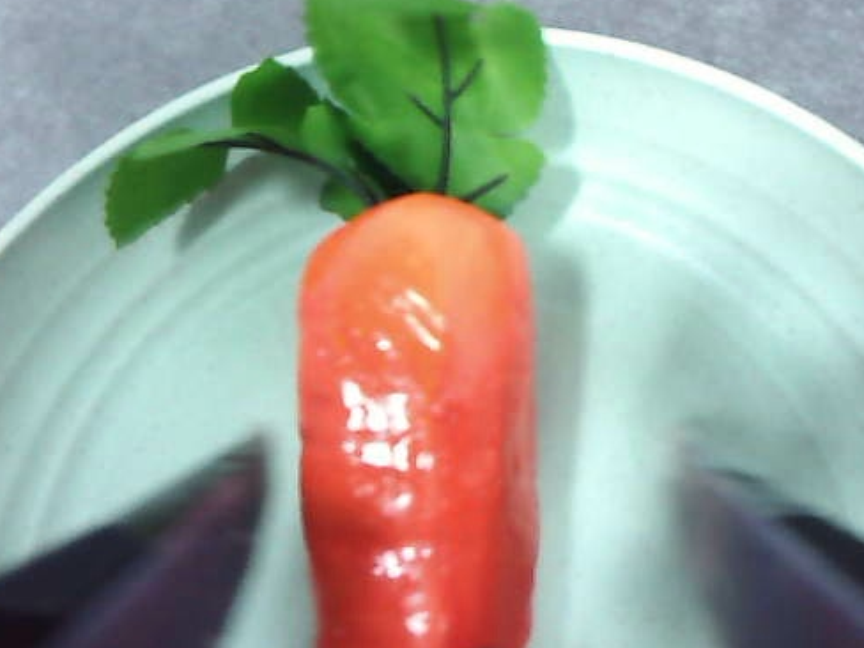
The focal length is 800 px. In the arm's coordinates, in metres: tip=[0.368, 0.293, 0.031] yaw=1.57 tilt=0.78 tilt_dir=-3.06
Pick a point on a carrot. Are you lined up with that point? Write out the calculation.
Carrot: pixel (415, 441)
Going straight down, the gripper lands at: (472, 450)
Gap right in the image: about -0.006 m
Gap up in the image: about -0.004 m
Image right, in the arm's axes = (cos(yaw), sin(yaw)) = (cos(1.57), sin(1.57)) = (0.001, 1.000)
Image up, in the arm's axes = (-sin(yaw), cos(yaw)) = (-1.000, 0.001)
Move = gap right * image right + gap up * image up = -0.006 * (0.001, 1.000) + (-0.004) * (-1.000, 0.001) = (0.004, -0.006) m
New position = tip + move = (0.368, 0.293) + (0.004, -0.006) = (0.372, 0.287) m
Length of the move = sqrt(0.004^2 + (-0.006)^2) = 0.007 m
Lined up (within 0.02 m)? 0.007 < 0.02, so yes
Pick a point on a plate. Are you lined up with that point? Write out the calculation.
Plate: pixel (742, 319)
Going straight down, the gripper lands at: (472, 450)
Gap right in the image: about 0.050 m
Gap up in the image: about 0.027 m
Image right, in the arm's axes = (cos(yaw), sin(yaw)) = (cos(1.57), sin(1.57)) = (0.001, 1.000)
Image up, in the arm's axes = (-sin(yaw), cos(yaw)) = (-1.000, 0.001)
Move = gap right * image right + gap up * image up = 0.050 * (0.001, 1.000) + 0.027 * (-1.000, 0.001) = (-0.027, 0.050) m
New position = tip + move = (0.368, 0.293) + (-0.027, 0.050) = (0.341, 0.343) m
Length of the move = sqrt((-0.027)^2 + 0.050^2) = 0.057 m
Lined up (within 0.02 m)? 0.057 >= 0.02, so no
